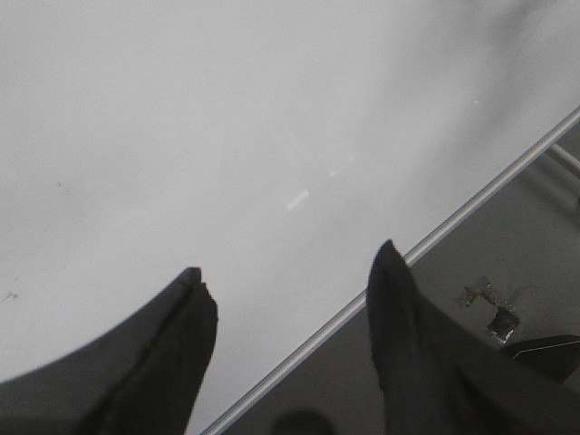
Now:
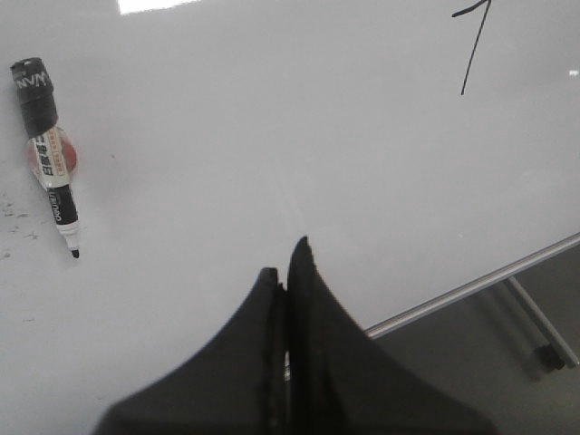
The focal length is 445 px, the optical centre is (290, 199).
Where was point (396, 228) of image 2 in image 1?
[397, 153]
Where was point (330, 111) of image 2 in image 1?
[281, 47]
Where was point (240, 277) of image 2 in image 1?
[245, 259]
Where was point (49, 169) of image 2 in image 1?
out of view
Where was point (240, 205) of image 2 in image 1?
[217, 187]
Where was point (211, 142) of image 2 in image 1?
[157, 132]
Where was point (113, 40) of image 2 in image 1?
out of view
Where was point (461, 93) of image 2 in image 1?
out of view
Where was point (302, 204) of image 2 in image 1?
[285, 162]
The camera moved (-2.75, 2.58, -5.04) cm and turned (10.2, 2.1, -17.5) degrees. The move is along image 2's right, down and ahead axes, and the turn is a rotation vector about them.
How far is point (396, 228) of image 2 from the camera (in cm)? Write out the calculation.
Match in image 1: (397, 153)
Lens distortion: small
With the camera's turn undone = (397, 153) rotated by (-10.2, -2.1, 17.5) degrees = (377, 263)
Disparity in y = 263 - 228 = 35 px
Pixels from centre = 263 - 199 = 64 px
Depth = (focal length * move down - pixels from centre * move ahead) / disparity = (445 * 2.58 - 64 * (-5.04)) / 35 = (1148.1 - (-322.56)) / 35 = 1470.66 / 35 = 42.0 cm
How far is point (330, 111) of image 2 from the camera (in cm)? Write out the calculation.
Match in image 1: (281, 47)
Lens distortion: small
With the camera's turn undone = (281, 47) rotated by (-10.2, -2.1, 17.5) degrees = (298, 132)
Disparity in x = 298 - 330 = -32 px
Pixels from centre = 298 - 290 = 8 px
Depth = (focal length * move right - pixels from centre * move ahead) / disparity = (445 * (-2.75) - 8 * (-5.04)) / (-32) = (-1223.75 - (-40.32)) / (-32) = -1183.43 / (-32) = 37.0 cm
